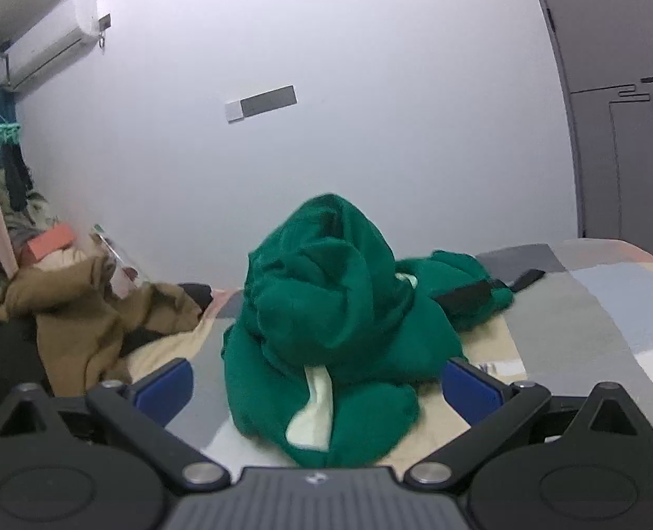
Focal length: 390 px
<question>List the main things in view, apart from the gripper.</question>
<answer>Green garment, checked bedding, pile of clothes, air conditioner, wall plate, grey door or cabinet</answer>
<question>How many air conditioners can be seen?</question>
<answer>Just one</answer>
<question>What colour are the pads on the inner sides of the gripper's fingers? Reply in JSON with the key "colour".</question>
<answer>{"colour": "blue"}</answer>
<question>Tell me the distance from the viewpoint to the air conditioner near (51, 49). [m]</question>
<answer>The camera's distance to the air conditioner near (51, 49) comes out to 1.52 m.</answer>
